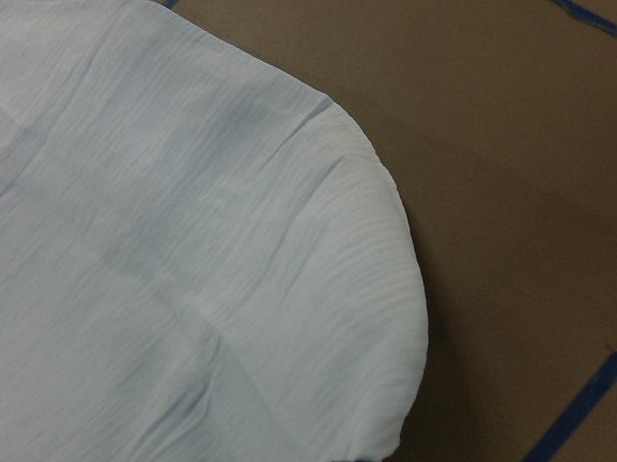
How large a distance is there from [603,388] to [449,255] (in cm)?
10.6

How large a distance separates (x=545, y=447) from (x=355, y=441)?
6.36 inches

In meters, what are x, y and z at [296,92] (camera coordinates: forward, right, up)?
(0.337, -0.008, 0.095)

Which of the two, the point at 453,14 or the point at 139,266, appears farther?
the point at 453,14

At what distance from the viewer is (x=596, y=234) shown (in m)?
0.281

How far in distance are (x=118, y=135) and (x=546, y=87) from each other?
0.288m

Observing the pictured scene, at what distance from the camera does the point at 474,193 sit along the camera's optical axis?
0.302 metres

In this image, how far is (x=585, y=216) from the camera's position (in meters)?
0.285

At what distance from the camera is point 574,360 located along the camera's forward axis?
0.270 metres

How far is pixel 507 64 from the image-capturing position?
31.5 centimetres

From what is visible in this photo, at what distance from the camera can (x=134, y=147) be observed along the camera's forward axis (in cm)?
34.5

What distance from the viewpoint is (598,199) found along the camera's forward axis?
0.936ft

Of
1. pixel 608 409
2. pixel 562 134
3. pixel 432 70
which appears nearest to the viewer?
pixel 608 409

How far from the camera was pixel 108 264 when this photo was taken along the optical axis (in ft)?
1.044

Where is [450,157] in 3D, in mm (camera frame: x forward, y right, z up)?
(310, 89, 46)

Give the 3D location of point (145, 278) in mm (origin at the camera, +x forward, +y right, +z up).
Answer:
(302, -99, -29)

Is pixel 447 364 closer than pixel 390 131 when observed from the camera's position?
Yes

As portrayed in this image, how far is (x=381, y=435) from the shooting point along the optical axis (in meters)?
0.162

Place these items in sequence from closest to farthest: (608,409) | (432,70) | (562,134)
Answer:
(608,409), (562,134), (432,70)

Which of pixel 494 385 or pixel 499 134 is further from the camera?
pixel 499 134

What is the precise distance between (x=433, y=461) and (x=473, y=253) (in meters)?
0.119

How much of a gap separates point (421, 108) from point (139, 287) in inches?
8.32
